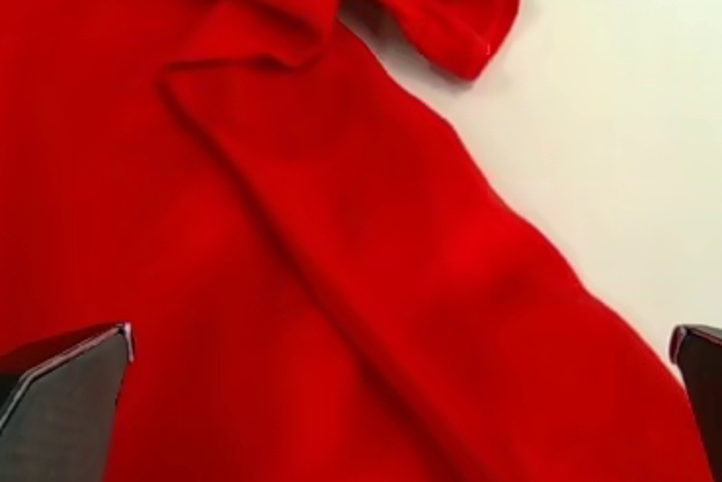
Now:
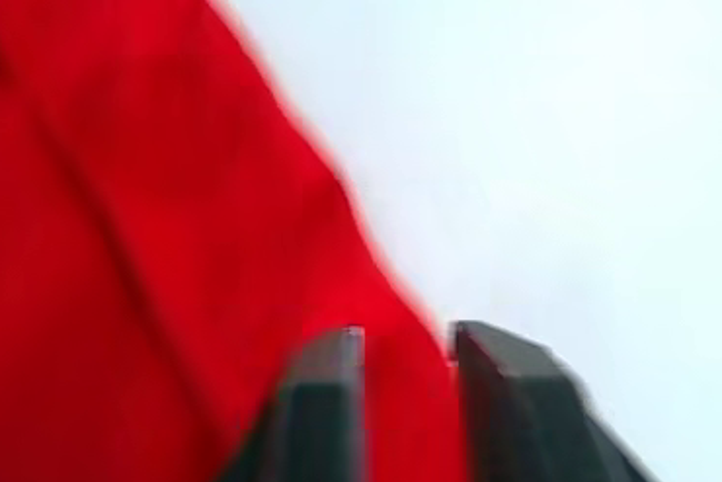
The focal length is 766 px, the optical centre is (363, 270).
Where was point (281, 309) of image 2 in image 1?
[413, 248]
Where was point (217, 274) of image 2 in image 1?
[349, 225]
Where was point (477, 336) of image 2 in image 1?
on the gripper
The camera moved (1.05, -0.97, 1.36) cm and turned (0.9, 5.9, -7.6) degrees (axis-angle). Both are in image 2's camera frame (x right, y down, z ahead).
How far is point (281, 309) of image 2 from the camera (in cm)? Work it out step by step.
In image 1: (413, 248)
Lens distortion: small
Corrected for the turn = (413, 248) rotated by (-0.9, -5.9, 7.6) degrees = (336, 262)
Shift in x = 336 - 281 = 55 px
Pixels from centre = 336 - 363 = -27 px
Depth = (focal length * move right - pixels from centre * move ahead) / shift = (766 * 1.05 - (-27) * 1.36) / 55 = (804.3 - (-36.72)) / 55 = 841.02 / 55 = 15.3 cm
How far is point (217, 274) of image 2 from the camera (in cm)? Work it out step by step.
In image 1: (349, 225)
Lens distortion: small
Corrected for the turn = (349, 225) rotated by (-0.9, -5.9, 7.6) degrees = (275, 230)
Shift in x = 275 - 217 = 58 px
Pixels from centre = 275 - 363 = -88 px
Depth = (focal length * move right - pixels from centre * move ahead) / shift = (766 * 1.05 - (-88) * 1.36) / 58 = (804.3 - (-119.68)) / 58 = 923.98 / 58 = 15.9 cm
